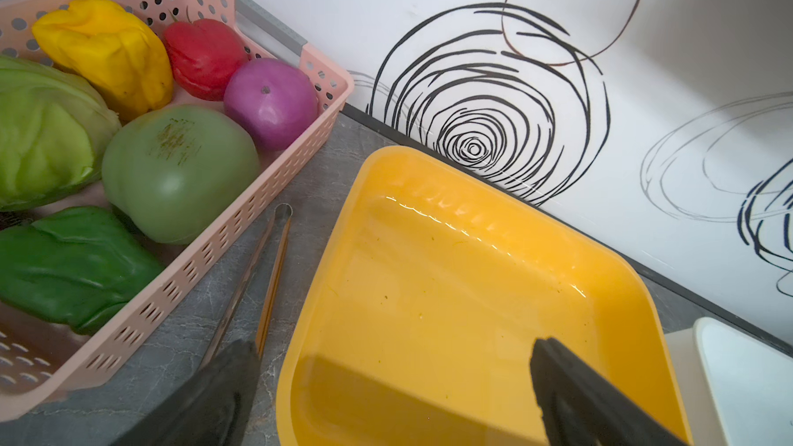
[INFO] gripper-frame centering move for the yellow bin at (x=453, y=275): Right 0.067 m, down 0.144 m.
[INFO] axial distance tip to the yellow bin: 0.186 m.
